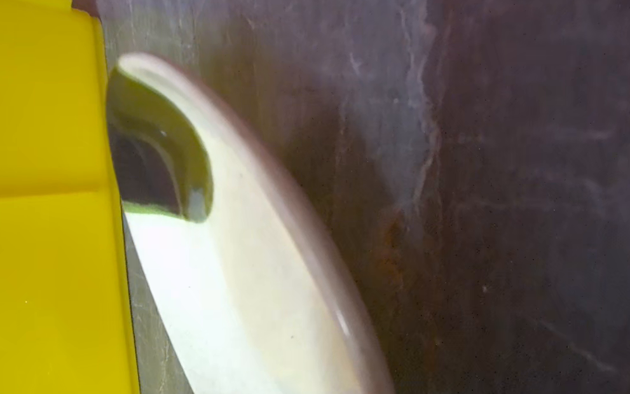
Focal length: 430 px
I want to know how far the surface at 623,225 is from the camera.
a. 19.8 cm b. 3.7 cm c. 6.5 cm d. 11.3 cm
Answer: c.
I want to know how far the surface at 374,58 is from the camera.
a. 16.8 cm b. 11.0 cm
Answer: b.
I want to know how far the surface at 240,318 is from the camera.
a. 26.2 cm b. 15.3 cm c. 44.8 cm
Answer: b.
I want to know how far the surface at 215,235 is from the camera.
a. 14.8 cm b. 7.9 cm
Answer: a.
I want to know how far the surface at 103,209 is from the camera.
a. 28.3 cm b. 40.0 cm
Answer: a.
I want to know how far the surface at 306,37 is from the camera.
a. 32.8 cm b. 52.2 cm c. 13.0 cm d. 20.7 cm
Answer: c.
